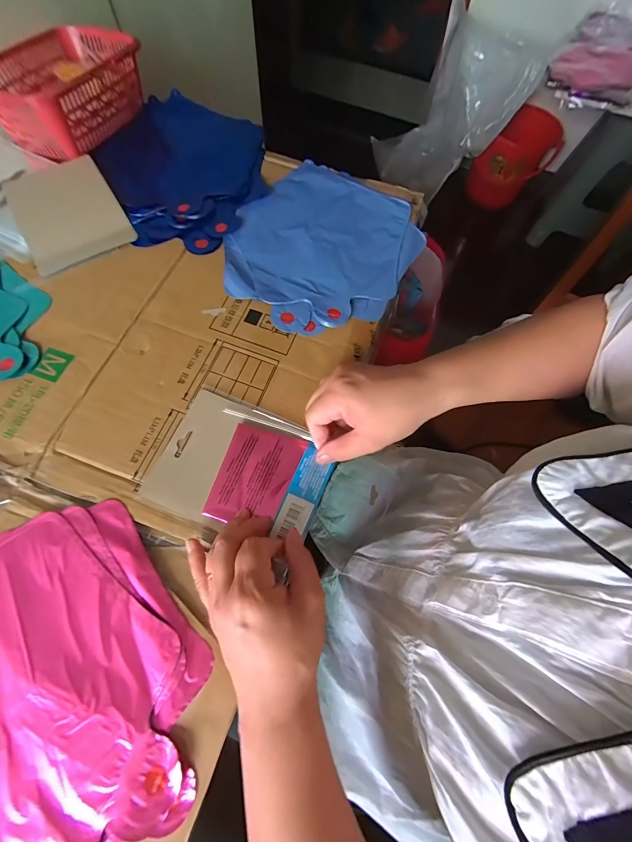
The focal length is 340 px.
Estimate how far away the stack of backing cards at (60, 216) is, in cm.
42.9
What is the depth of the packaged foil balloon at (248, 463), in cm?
31.6
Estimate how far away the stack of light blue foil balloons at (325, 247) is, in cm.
41.9
